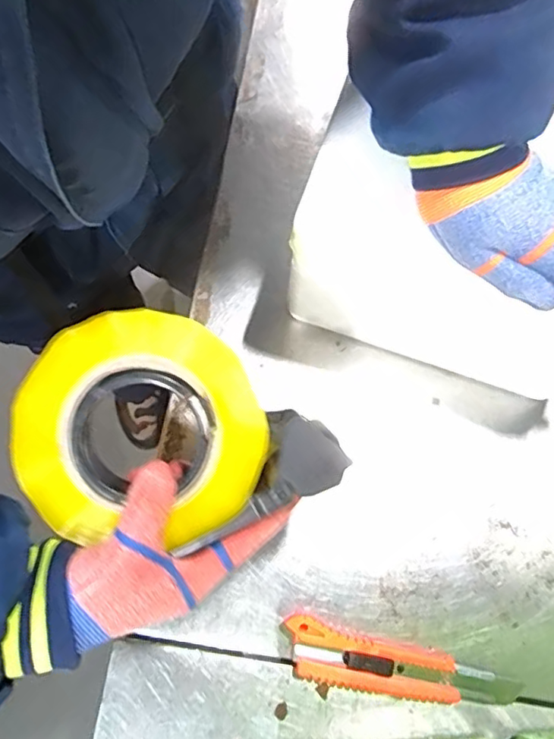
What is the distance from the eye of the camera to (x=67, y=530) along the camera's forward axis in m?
0.302

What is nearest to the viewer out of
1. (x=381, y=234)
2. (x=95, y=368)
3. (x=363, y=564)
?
(x=95, y=368)

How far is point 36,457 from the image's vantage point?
30.3 cm

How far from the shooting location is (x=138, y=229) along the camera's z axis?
19.42 inches

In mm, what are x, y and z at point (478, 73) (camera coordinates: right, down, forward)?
(99, -146, 280)

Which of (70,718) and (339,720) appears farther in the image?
(70,718)

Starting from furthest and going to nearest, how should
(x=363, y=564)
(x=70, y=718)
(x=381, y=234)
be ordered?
(x=70, y=718), (x=363, y=564), (x=381, y=234)

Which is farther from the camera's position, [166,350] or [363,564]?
[363,564]

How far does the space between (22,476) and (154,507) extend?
3.00 inches

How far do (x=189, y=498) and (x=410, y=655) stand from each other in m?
0.206

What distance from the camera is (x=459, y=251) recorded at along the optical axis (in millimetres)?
325

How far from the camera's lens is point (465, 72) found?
281mm

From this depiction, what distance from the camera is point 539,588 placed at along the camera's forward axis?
1.363ft

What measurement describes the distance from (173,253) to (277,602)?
0.366 metres

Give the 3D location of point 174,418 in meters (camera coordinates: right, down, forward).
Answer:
(-0.080, 0.039, 0.447)

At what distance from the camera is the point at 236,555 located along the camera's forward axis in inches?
12.54

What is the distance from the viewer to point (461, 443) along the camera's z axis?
1.476 feet

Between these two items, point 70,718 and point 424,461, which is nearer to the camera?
point 424,461

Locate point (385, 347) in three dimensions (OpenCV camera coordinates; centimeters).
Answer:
(8.7, -1.8, 45.5)

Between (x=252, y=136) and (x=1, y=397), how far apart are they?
36.47 inches

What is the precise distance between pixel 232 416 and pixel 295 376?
161 millimetres

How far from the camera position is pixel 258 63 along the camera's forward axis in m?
0.557
